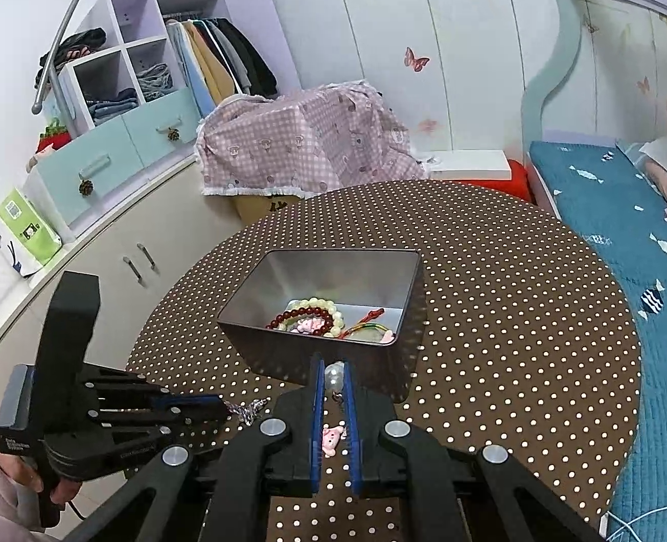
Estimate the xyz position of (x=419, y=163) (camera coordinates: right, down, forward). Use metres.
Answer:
(0.387, -0.491, 1.337)

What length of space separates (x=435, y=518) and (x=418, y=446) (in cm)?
2.3

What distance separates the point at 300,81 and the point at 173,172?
891 mm

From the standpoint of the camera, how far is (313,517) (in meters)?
0.155

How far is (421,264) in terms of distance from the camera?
0.228m

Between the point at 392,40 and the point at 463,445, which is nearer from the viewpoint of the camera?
the point at 463,445

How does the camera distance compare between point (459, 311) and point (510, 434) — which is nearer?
point (510, 434)

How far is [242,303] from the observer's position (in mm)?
262

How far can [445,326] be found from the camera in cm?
25.4

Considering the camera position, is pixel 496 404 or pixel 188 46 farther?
pixel 188 46

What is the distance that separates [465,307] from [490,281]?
0.145ft

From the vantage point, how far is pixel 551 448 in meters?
0.144

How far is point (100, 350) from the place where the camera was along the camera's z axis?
74.1cm

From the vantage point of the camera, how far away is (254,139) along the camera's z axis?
1.019 meters

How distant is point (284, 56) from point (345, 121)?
0.632 meters

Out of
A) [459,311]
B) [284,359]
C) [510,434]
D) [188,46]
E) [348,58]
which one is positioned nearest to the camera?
[510,434]

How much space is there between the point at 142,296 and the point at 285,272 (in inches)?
32.99

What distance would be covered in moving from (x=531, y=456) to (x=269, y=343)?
0.646 ft

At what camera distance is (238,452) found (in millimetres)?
63

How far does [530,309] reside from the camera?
240 mm

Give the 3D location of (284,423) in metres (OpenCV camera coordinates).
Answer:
(-0.013, 0.040, 0.076)

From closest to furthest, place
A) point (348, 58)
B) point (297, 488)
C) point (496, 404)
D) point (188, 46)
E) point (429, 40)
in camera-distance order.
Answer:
1. point (297, 488)
2. point (496, 404)
3. point (188, 46)
4. point (429, 40)
5. point (348, 58)

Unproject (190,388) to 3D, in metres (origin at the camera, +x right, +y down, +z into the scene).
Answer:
(-0.138, 0.112, 0.268)
